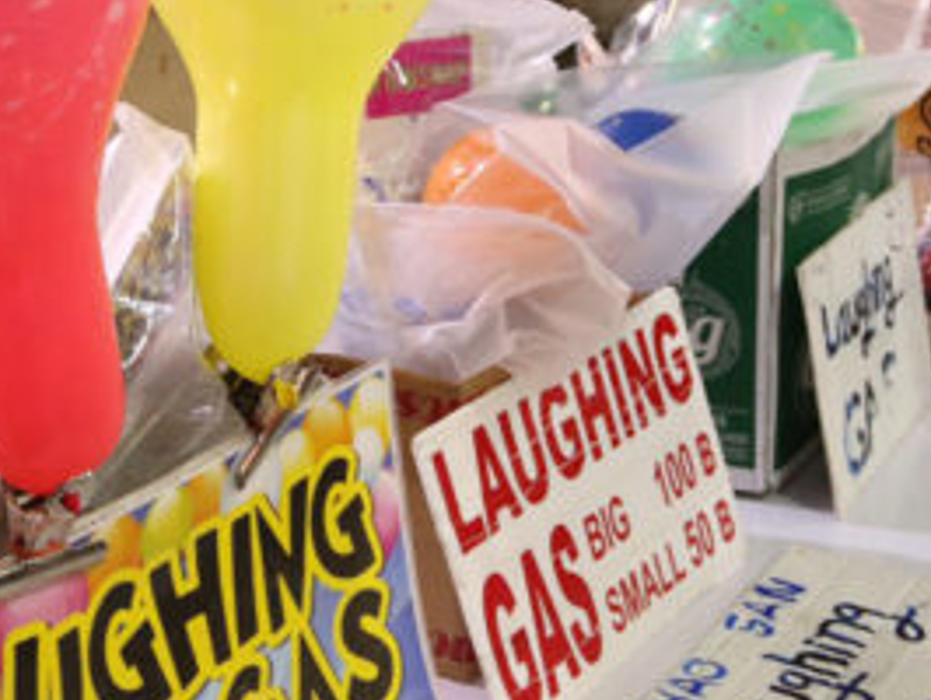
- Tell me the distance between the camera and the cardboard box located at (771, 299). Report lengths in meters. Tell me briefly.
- Depth: 1.69 m.
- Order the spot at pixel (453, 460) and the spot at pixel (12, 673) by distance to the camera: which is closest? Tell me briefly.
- Closer: the spot at pixel (12, 673)
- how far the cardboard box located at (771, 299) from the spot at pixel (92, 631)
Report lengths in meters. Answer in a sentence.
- I get 0.67 m.
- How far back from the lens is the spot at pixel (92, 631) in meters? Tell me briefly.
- Maybe 1.17 m.
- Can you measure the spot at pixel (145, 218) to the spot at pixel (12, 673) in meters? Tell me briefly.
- Around 0.23 m.
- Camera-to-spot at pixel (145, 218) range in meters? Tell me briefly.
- About 1.20 m.
